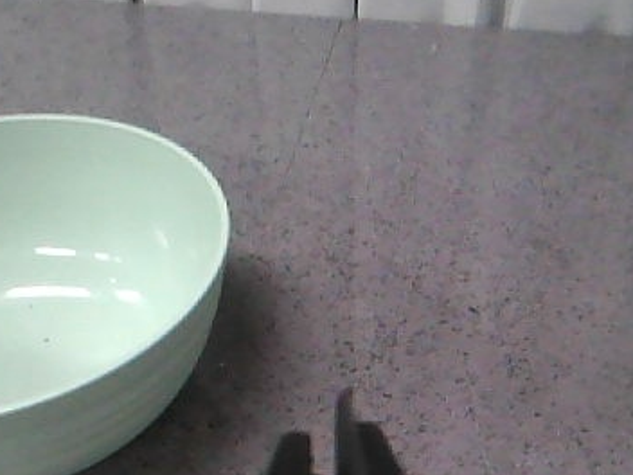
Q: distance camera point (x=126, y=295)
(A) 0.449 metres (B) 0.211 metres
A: A
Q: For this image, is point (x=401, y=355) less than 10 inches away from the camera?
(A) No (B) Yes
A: A
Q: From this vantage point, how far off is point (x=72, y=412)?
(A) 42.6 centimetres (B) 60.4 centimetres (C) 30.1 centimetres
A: C
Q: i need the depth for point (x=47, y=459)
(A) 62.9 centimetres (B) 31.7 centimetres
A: B
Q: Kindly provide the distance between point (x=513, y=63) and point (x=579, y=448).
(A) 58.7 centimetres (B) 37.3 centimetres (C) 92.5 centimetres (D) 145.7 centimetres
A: B
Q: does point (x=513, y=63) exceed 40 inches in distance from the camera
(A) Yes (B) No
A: B
